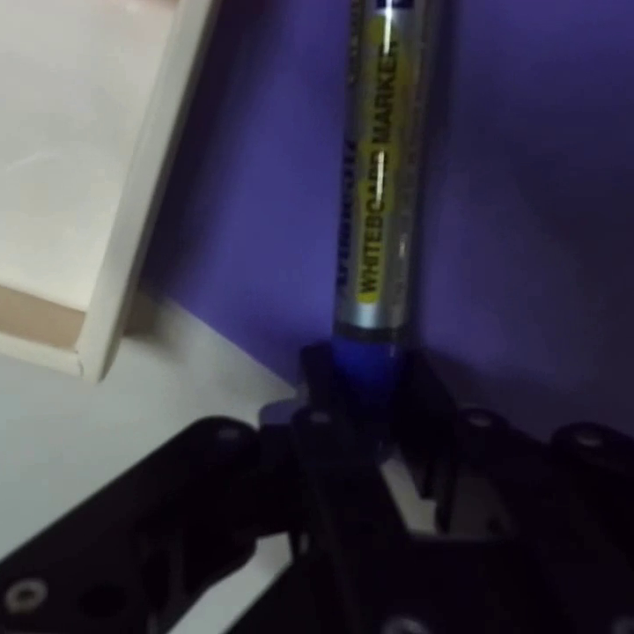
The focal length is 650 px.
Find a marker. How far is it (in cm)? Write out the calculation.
Location: (388, 148)
Edge pixels: (343, 197), (415, 205)
Span in pixels = sqrt((415 - 343)**2 + (205 - 197)**2) = 72 px
True span ~ 1.6 cm
Depth = focal length * true span / span in pixels = 650 * 1.6 / 72 = 14.4 cm
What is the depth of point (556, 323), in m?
0.170
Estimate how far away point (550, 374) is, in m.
0.176
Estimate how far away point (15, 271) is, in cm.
16.7
